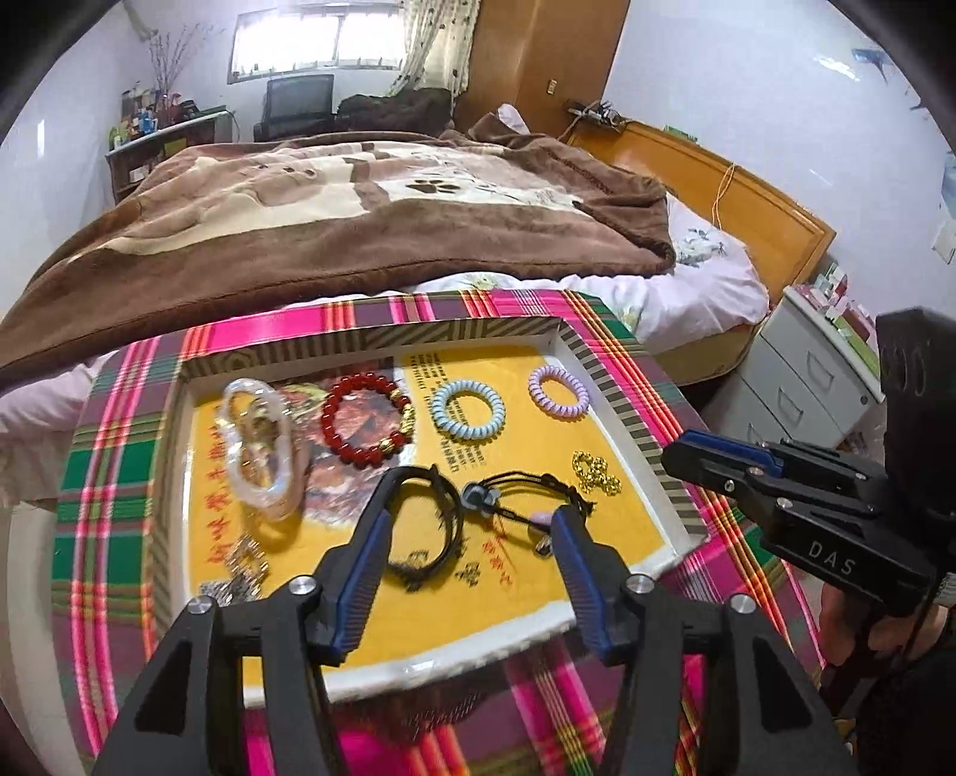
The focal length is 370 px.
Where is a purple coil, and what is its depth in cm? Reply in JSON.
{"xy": [545, 373], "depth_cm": 30.6}
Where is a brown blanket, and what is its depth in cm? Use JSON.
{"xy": [227, 230], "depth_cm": 48.2}
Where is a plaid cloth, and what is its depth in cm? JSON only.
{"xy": [549, 717], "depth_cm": 14.6}
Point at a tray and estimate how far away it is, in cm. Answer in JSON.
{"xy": [502, 599], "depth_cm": 18.8}
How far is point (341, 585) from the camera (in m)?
0.080
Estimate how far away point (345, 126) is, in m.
1.489
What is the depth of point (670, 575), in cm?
21.3
